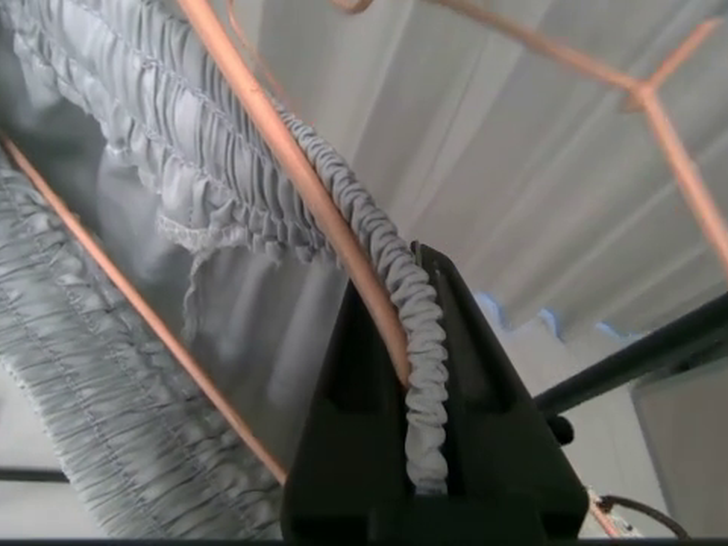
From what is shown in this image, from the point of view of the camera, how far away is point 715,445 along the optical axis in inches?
46.56

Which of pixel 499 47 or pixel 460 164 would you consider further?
pixel 460 164

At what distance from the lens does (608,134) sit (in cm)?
88.5

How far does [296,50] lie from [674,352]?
696mm

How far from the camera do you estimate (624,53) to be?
2.466ft

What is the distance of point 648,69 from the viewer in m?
0.774

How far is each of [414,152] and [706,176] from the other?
0.534 metres

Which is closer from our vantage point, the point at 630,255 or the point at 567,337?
the point at 630,255

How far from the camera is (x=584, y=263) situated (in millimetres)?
1118

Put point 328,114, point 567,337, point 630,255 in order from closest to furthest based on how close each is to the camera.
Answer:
point 328,114 < point 630,255 < point 567,337

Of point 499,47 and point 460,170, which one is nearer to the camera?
point 499,47

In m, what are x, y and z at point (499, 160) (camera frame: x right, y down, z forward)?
(0.260, -0.216, 0.948)

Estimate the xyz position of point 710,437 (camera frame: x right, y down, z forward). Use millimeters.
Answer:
(843, 401, 1194)

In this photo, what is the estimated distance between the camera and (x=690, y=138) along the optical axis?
84.1 centimetres

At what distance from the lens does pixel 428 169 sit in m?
0.926

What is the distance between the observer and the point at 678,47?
0.739 meters

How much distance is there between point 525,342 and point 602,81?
79.3 centimetres

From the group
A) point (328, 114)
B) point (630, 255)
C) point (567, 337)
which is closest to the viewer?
point (328, 114)

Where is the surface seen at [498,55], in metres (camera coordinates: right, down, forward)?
(0.199, -0.323, 0.731)

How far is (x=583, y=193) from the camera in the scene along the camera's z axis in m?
1.019

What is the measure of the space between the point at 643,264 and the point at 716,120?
411 millimetres

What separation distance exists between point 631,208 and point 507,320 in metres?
0.502

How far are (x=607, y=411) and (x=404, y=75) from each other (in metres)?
1.093
